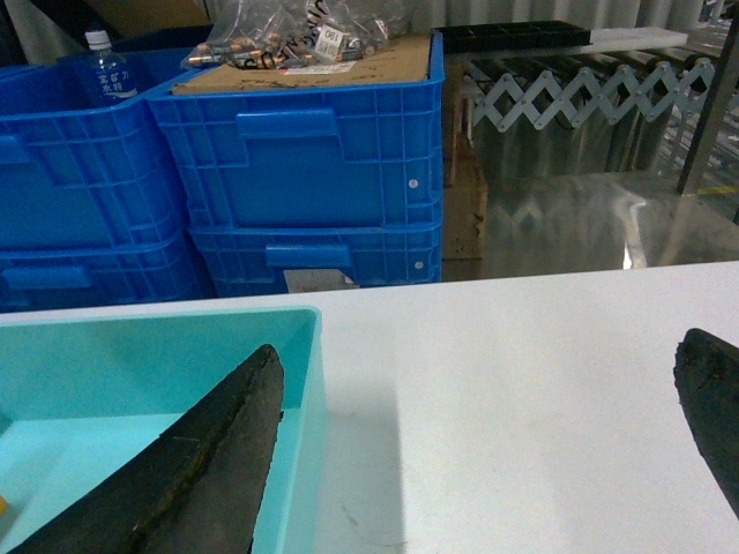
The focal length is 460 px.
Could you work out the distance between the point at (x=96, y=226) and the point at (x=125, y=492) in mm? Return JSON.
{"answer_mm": 567}
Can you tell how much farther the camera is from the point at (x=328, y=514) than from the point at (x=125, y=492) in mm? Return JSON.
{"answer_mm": 256}
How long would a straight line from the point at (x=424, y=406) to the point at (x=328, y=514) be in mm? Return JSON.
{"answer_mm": 117}
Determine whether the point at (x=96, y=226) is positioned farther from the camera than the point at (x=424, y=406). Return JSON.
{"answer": true}
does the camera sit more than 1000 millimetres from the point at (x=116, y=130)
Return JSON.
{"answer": false}
